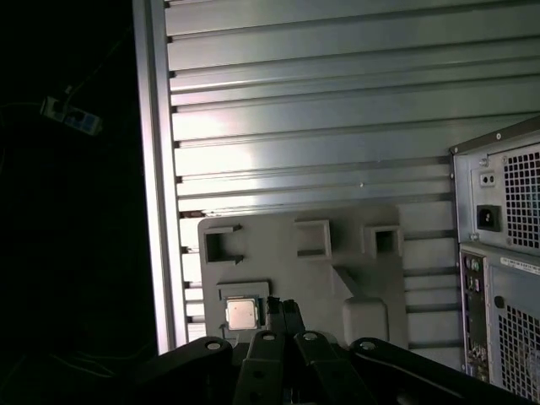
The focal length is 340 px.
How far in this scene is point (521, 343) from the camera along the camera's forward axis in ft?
0.850

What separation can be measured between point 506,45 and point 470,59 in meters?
0.038

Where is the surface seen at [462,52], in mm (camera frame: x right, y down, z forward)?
(205, -165, 349)

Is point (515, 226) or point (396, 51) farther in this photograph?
point (396, 51)

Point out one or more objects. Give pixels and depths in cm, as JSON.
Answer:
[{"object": "ribbed table", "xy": [338, 110], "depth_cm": 36.2}, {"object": "pc case", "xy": [506, 253], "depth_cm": 27.1}, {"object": "grey tray", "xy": [338, 253], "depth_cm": 35.9}, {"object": "cpu", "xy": [242, 315], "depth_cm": 35.4}]

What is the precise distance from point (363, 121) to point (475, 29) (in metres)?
0.149

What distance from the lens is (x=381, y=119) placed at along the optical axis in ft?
1.175

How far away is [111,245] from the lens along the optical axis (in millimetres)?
1257

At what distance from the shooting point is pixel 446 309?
35.6 cm

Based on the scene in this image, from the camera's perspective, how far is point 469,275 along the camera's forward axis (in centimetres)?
32.8

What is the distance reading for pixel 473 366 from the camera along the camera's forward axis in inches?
12.82

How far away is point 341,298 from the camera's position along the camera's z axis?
0.317 meters

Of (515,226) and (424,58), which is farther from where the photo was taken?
(424,58)

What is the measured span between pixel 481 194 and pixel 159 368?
33.5 centimetres

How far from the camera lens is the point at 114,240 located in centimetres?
125.5

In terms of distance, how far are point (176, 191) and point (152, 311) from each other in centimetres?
102.0

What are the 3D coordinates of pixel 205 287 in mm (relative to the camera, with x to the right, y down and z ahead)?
(-70, 87, 371)

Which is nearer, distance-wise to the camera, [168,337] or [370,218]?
[370,218]
